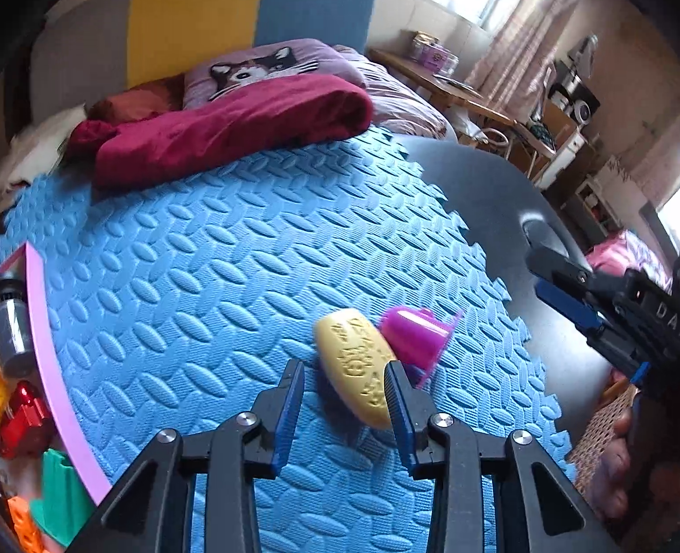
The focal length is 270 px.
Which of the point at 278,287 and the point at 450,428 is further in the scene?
the point at 278,287

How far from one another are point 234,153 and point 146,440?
248 millimetres

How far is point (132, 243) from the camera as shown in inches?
6.60

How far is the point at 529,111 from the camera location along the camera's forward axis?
1.08 meters

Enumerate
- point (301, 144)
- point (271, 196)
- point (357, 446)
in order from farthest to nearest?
point (301, 144), point (271, 196), point (357, 446)

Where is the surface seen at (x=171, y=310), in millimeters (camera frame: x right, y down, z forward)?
(-109, 20, 152)

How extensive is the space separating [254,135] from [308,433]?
0.831 feet

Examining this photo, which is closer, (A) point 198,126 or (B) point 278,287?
(B) point 278,287

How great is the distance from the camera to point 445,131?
52.1cm

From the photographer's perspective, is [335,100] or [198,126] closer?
[198,126]

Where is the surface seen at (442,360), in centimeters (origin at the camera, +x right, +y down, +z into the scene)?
(7.5, 6.1, 18.2)

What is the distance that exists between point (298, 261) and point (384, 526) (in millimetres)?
191

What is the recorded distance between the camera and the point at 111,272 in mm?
150

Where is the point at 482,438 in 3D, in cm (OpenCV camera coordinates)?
(4.4, 4.9, 6.4)

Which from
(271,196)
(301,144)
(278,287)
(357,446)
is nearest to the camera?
(357,446)

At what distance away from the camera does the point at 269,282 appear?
18.1 centimetres

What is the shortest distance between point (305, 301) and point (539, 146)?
1.74 meters

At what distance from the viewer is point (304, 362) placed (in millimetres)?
158

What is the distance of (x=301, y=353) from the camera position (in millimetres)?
160

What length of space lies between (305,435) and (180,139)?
0.27 meters

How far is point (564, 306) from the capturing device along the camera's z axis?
0.14m

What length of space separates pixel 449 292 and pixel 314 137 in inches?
8.33

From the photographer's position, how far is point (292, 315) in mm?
172
